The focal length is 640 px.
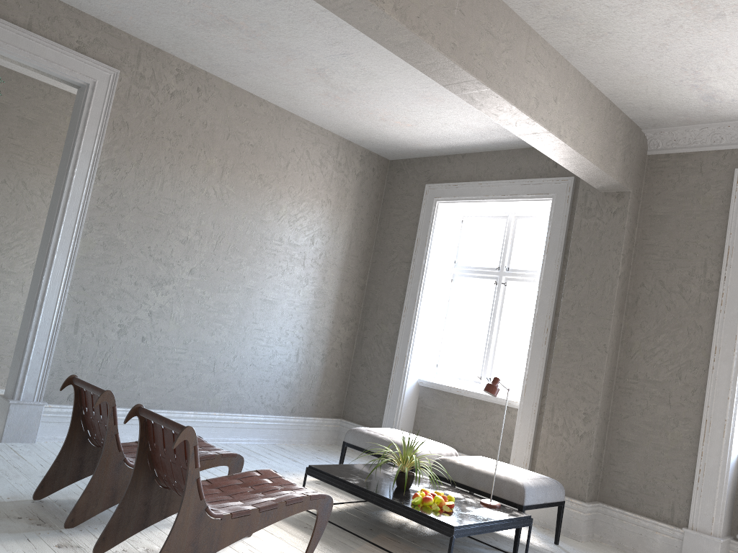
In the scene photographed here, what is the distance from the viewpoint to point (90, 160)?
5001mm

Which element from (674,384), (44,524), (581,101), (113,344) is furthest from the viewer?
(113,344)

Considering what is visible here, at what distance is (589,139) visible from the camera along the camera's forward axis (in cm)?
460

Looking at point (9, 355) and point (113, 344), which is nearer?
point (113, 344)

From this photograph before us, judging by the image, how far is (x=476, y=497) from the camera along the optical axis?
437 centimetres

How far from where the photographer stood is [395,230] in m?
7.15

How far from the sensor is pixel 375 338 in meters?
7.03

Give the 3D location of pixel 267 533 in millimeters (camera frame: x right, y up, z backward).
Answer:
(-759, -1509, -3738)

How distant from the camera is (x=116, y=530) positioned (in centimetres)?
307

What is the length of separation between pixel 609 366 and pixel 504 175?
7.21ft

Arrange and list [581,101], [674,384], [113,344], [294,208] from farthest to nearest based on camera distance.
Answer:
[294,208] → [113,344] → [674,384] → [581,101]

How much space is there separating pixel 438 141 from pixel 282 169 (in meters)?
1.60

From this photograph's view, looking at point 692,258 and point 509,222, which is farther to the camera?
point 509,222

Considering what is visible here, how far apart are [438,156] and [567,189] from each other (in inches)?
66.5

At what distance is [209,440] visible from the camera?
233 inches

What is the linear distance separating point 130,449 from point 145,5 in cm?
312

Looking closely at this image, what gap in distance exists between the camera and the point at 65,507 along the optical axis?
11.7 ft

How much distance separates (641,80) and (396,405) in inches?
152

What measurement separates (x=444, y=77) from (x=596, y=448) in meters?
3.10

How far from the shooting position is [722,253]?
15.7 feet

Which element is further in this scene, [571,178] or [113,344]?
[571,178]

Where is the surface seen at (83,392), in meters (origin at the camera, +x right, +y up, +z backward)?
(-1.81, -0.68, -3.70)

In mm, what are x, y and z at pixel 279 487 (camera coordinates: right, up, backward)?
(-630, -1142, -3447)
